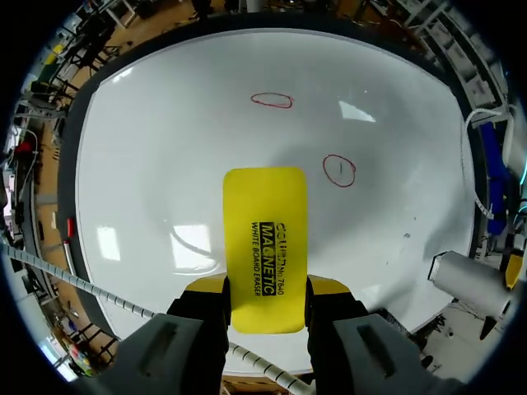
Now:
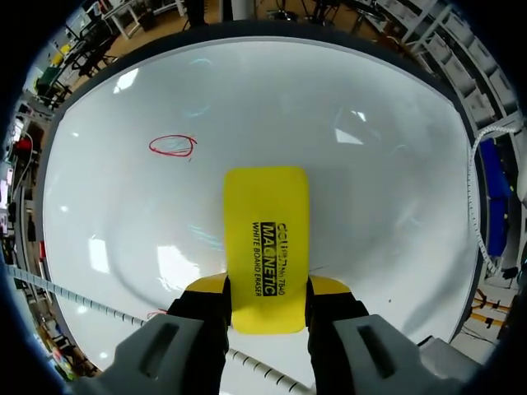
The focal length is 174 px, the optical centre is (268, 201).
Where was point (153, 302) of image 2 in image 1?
hidden
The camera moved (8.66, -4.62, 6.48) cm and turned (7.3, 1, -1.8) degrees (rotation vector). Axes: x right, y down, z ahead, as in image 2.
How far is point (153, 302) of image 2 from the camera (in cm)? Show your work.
Same point in image 1: hidden, so can't triangulate
Estimated depth ≈ 11.2 cm
